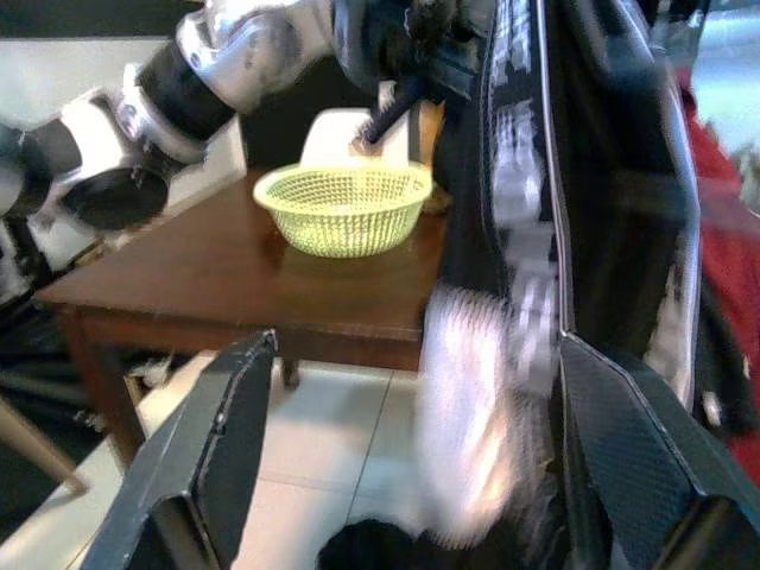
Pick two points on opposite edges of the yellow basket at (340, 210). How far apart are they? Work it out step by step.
Physical span ≈ 23.6 cm
Edge pixels: (271, 212), (421, 208)
Span in the image = √((421 - 271)² + (212 - 208)²) = 150 px
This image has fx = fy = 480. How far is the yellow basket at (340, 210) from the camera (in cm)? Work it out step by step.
Depth = focal length × physical span / span in the image = 480 × 23.6 / 150 = 75.5 cm
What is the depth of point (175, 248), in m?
0.813
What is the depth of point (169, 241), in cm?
83.2
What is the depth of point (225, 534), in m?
0.076
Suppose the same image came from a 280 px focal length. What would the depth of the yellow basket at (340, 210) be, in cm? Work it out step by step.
Depth = focal length × physical span / span in the image = 280 × 23.6 / 150 = 44.1 cm
